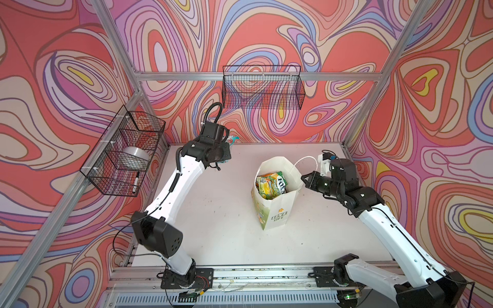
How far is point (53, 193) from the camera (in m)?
0.549
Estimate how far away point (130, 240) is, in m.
0.886
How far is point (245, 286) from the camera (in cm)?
73.5
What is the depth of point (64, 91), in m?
0.575
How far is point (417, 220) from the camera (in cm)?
74.9
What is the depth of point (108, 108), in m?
0.760
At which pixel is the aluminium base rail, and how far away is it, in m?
(128, 284), 0.735 m
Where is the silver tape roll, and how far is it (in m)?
(137, 153), 0.746 m
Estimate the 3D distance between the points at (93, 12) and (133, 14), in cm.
13.2
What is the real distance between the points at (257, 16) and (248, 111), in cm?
45.0
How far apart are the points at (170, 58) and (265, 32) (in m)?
0.444
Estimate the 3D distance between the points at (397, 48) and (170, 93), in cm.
109.3
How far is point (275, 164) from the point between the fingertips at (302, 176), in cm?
12.7
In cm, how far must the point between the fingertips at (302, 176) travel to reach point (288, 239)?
30.4
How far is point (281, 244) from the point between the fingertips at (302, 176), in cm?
32.4
